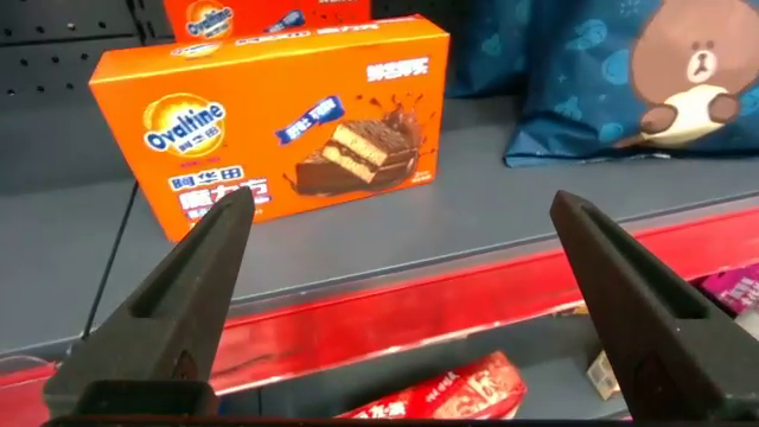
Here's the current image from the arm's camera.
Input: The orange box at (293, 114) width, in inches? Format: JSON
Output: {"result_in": 4.6}
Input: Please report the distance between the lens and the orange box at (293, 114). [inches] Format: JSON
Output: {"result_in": 9.3}
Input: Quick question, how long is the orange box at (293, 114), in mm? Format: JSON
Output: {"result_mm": 199}
